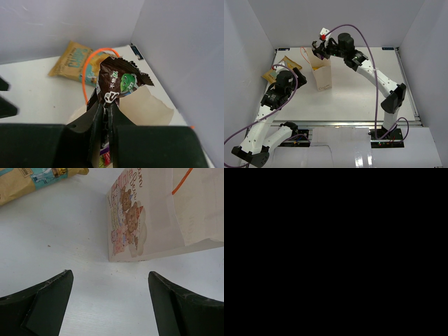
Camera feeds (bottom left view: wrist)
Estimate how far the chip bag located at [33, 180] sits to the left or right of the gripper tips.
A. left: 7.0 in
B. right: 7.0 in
A
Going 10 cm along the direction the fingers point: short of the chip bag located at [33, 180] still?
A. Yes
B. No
A
